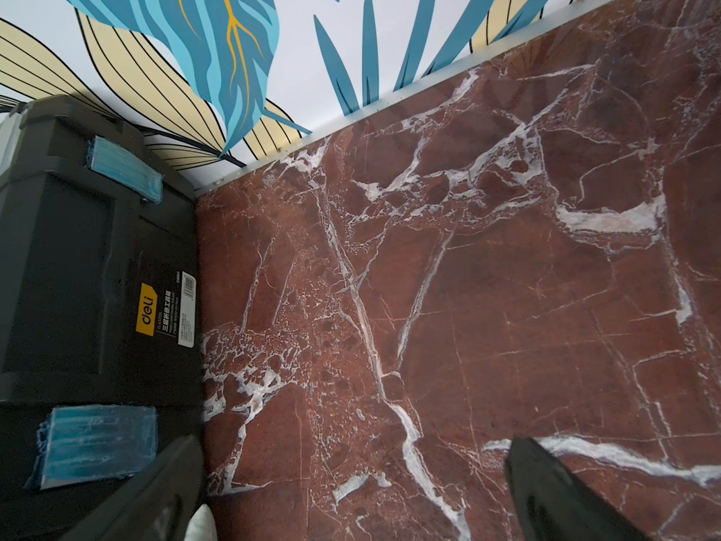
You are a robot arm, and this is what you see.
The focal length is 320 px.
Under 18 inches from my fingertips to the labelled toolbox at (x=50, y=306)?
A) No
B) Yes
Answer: B
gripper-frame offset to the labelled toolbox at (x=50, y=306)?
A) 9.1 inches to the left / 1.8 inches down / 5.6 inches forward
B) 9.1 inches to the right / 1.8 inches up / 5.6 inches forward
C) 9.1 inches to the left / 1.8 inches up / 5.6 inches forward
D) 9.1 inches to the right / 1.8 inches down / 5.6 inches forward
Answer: A
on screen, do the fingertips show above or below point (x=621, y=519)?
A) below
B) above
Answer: B
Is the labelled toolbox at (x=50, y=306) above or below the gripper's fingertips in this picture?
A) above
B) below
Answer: A
